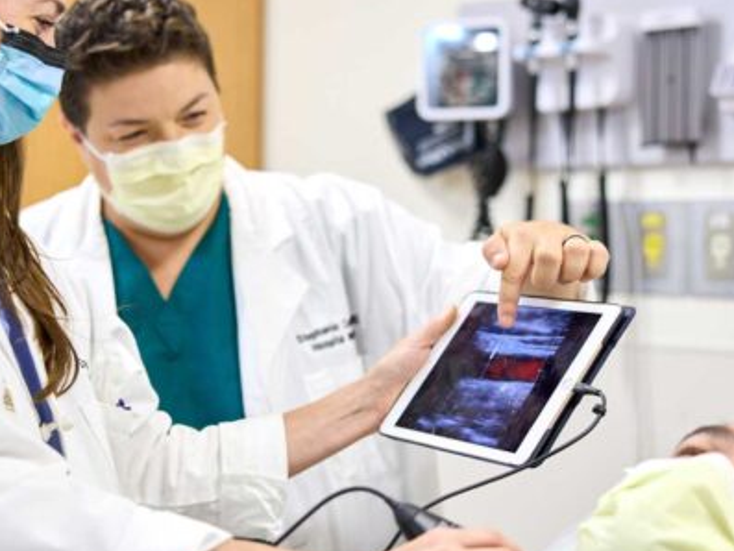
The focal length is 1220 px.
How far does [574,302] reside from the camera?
1.25 meters

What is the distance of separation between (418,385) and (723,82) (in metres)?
1.18

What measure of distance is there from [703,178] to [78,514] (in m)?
1.66

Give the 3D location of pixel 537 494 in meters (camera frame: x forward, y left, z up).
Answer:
(2.48, -0.34, -0.44)

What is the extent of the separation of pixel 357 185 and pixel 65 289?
653 millimetres

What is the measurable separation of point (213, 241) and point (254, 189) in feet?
0.38

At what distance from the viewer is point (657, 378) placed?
2.36 metres

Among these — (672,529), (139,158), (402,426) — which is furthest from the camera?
(139,158)

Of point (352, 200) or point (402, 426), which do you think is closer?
point (402, 426)

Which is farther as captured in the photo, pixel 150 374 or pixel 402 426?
pixel 150 374

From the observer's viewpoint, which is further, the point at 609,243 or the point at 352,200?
the point at 609,243

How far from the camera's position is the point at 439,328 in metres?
1.39

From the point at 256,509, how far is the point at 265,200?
2.23 feet

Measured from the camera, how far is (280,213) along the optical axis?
1910 mm

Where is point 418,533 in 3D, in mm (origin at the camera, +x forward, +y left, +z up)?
(1207, -51, -255)

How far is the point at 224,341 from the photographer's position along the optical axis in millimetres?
1828

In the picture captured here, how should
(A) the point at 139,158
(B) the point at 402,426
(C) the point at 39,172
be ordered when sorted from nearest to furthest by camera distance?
1. (B) the point at 402,426
2. (A) the point at 139,158
3. (C) the point at 39,172

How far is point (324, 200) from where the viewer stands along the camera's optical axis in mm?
1925

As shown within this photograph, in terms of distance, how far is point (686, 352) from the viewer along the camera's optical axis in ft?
7.64

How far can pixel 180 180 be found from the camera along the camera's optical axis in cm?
178

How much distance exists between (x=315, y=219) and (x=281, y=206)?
0.19 feet

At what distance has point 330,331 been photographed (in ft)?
6.05

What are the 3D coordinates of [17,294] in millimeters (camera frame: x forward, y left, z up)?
(1264, 367, -20)
